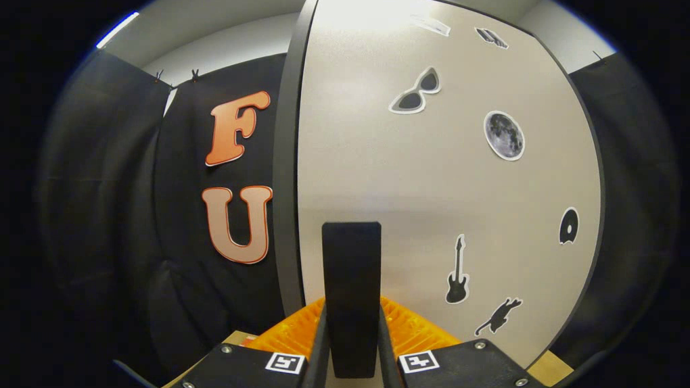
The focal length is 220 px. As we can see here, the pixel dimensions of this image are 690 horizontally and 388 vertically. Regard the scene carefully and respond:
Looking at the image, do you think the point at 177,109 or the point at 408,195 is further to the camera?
the point at 177,109

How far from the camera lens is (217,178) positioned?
0.742 meters

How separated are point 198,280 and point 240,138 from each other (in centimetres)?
70.2

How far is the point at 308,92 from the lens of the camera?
0.154 metres

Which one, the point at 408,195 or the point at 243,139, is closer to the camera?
the point at 408,195

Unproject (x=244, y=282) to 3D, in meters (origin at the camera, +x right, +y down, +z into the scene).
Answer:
(-0.371, 0.366, 0.690)

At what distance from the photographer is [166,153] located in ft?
2.567

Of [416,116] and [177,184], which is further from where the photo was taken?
[177,184]

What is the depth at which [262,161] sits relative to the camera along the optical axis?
2.340 ft

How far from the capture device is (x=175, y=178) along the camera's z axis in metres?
0.775

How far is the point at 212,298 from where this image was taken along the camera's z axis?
717mm

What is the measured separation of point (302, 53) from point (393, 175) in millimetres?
146

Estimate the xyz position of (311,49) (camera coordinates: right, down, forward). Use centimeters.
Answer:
(-3.1, -15.0, 15.7)

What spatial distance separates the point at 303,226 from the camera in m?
0.150

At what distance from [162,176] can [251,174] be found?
52.7 cm

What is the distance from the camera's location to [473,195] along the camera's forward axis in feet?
0.479

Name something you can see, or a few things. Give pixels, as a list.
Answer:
- black upright handle (352,264)
- shoe cabinet door (440,176)

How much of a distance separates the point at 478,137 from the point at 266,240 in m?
0.675
